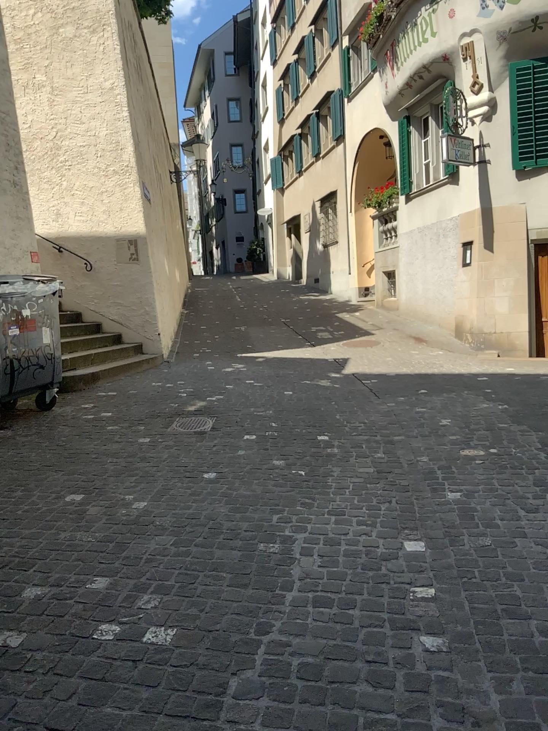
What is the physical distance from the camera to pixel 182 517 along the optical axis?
328 centimetres

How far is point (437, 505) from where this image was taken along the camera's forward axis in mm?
3346

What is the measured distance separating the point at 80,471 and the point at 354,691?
2.71 m

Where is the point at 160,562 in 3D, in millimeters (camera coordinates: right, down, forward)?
(-522, 902, 2762)

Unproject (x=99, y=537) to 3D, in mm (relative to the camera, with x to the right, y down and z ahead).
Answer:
(-876, 866, 3047)

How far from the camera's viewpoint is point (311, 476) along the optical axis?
12.9 ft

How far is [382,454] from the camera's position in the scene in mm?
4383

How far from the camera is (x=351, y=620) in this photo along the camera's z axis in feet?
7.50

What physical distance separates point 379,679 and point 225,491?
1.85 meters

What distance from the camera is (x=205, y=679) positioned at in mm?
1979

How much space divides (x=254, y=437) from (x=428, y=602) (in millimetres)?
2692

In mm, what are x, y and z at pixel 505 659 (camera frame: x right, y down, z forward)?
(765, 984, 2027)

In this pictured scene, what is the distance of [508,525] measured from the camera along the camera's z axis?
301 cm

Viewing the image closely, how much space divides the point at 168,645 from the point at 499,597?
1284 mm

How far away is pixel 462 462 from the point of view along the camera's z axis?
406 cm

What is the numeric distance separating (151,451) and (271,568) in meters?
2.06

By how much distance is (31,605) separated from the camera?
244 centimetres
